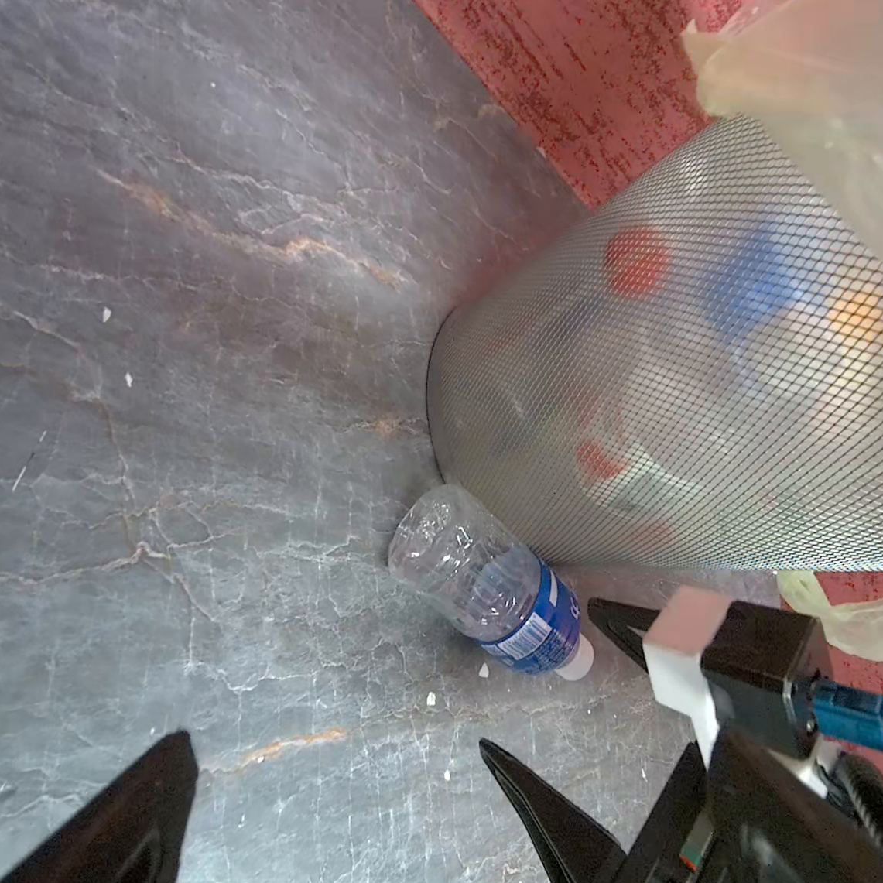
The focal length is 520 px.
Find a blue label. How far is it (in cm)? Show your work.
Location: (542, 624)
Opposite edges: (511, 667), (569, 590)
Apparent span = sqrt((569 - 511)^2 + (667 - 590)^2) = 96 px
True span: about 5.7 cm
Depth = focal length * true span / apparent span = 520 * 5.7 / 96 = 30.9 cm
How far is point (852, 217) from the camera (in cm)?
15.8
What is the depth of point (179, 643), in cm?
23.4
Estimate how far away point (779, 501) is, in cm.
22.9
